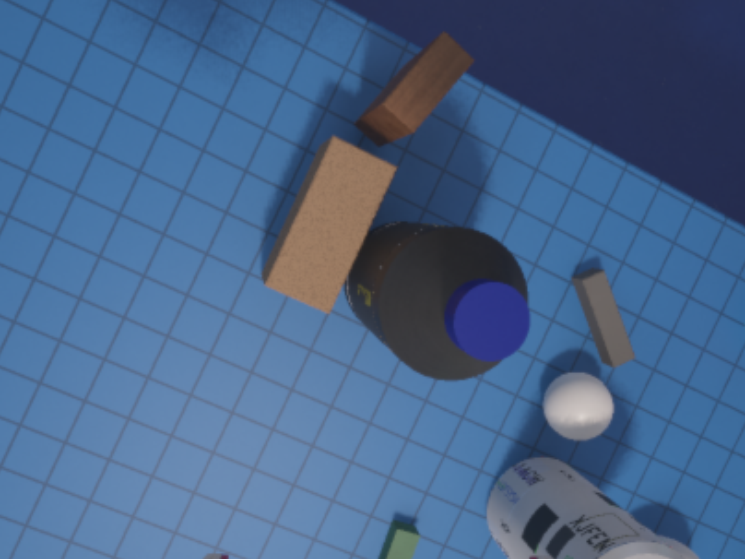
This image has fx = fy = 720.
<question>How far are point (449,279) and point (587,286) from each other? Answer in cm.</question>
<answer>17.0 cm</answer>
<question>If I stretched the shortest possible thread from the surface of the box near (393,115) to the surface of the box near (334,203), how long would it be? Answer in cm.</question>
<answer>1.4 cm</answer>
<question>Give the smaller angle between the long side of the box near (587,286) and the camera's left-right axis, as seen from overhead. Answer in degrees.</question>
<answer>68°</answer>
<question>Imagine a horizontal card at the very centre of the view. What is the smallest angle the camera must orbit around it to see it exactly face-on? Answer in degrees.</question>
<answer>12°</answer>
